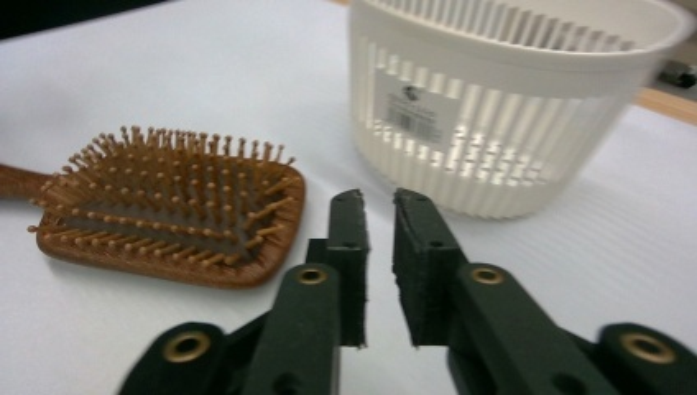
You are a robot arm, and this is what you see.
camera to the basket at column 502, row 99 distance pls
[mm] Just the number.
145
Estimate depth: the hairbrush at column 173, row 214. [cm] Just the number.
17.9
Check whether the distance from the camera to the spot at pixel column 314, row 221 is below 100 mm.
No.
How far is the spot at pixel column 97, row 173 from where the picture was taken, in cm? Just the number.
18.7
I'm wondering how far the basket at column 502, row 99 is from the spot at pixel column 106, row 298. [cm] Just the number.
19.7
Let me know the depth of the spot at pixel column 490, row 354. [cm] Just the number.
5.5
